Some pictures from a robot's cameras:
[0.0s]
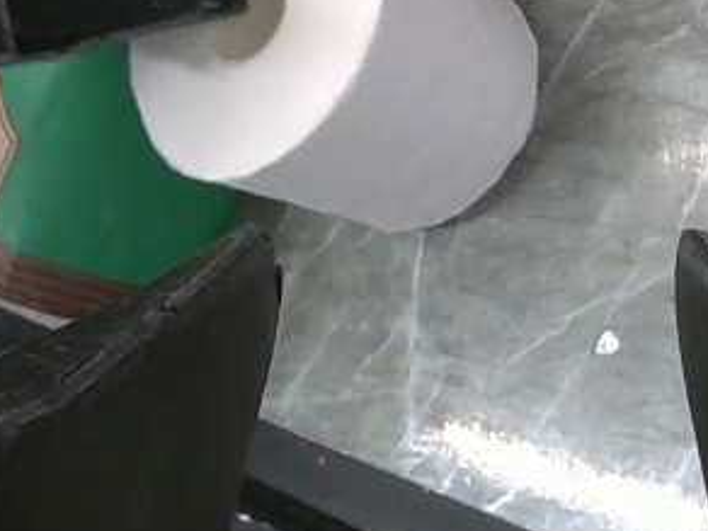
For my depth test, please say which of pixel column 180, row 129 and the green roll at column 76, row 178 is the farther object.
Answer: green roll at column 76, row 178
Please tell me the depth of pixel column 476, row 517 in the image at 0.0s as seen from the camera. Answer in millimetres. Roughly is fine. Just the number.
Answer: 373
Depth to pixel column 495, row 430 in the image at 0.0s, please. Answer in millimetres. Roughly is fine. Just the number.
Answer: 369
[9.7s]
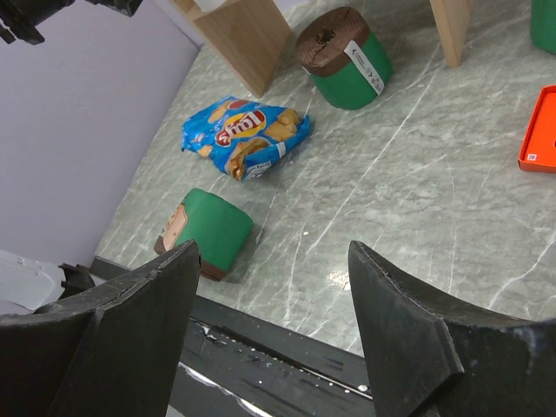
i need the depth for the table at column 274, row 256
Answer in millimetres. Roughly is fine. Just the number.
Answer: 515
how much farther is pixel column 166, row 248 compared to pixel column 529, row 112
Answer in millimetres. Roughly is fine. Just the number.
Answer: 85
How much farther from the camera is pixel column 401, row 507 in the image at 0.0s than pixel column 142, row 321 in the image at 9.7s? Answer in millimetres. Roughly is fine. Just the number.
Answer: 304
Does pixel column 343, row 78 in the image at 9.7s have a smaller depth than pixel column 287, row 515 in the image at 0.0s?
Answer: no
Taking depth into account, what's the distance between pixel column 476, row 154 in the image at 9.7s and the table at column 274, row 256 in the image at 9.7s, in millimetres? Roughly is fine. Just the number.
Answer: 303
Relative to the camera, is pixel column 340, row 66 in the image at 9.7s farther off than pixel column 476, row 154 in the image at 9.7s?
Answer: yes
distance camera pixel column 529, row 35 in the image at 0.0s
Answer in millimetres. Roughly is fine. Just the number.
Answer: 365
